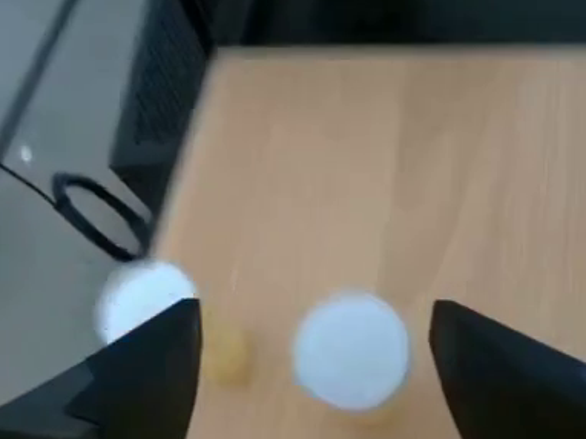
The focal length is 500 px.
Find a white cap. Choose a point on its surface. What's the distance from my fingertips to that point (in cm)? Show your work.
Where the fingertips would meet: pixel (317, 329), depth ≈ 11.0 cm
White cap: pixel (350, 339), depth ≈ 11.1 cm
Forward = object depth - fingertip depth = 11.1 - 11.0 = 0.1 cm
Right of the fingertips ≈ 0.8 cm
Down from the fingertips ≈ 0.3 cm
Total distance = √(forward² + right² + down²) = √(0.1² + 0.8² + 0.3²) = 0.9 cm
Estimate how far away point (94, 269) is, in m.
1.21
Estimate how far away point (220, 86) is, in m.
0.23
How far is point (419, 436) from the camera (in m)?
0.15
